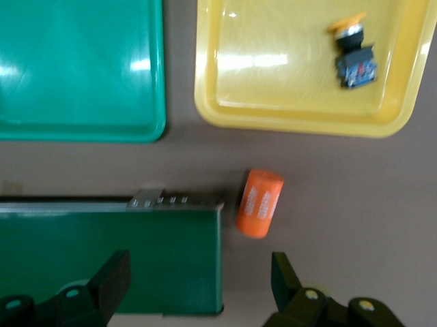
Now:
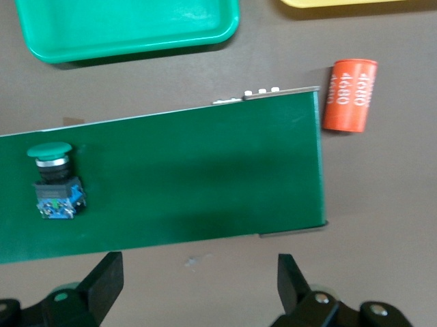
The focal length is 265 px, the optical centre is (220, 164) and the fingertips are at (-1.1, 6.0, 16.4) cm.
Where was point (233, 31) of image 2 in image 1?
[160, 134]
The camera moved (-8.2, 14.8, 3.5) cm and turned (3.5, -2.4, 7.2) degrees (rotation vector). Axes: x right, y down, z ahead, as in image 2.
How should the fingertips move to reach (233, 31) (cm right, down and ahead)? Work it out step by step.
Same point in image 1: (160, 134)
Lens distortion: small
With the camera's turn undone = (160, 134) rotated by (-3.5, 2.4, -7.2) degrees = (170, 157)
Disparity in y = 157 - 31 = 126 px
Pixels from centre = 157 - 164 = -7 px
Depth = (focal length · move down - pixels from centre · move ahead) / disparity = (265 · 14.8 - (-7) · 3.5) / 126 = (3922 - (-24.5)) / 126 = 3946.5 / 126 = 31.3 cm
Right of the camera ≈ 1.6 cm
Down from the camera ≈ -15.9 cm
Offset = (right, down, depth) - fingertips = (1.6, -15.9, 31.3) - (-1.1, 6.0, 16.4) = (2.7, -21.9, 14.9) cm
Between the fingers? no
